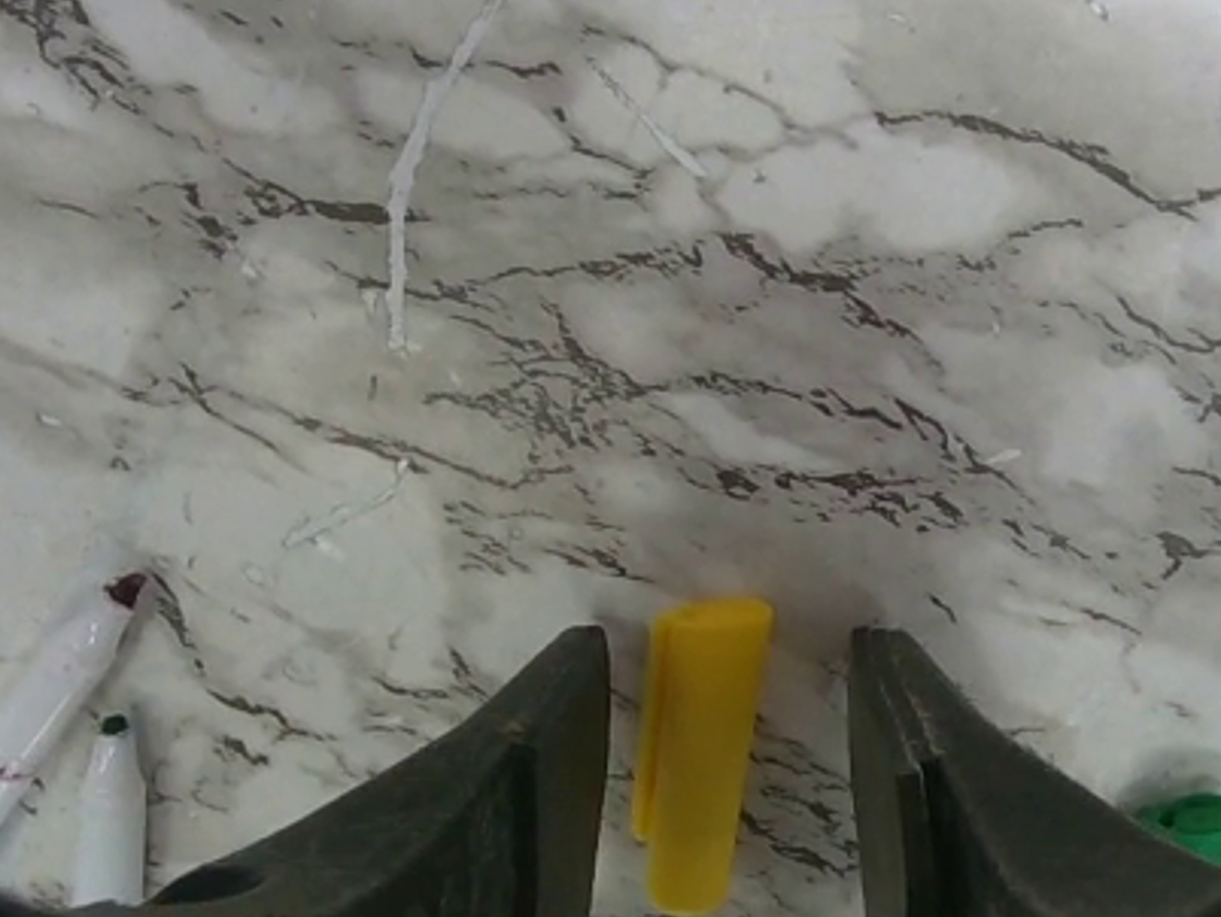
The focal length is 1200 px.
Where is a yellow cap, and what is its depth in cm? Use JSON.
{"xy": [706, 648], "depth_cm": 14.6}
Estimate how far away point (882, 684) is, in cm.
12.0
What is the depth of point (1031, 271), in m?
0.138
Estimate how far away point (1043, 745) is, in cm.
15.4
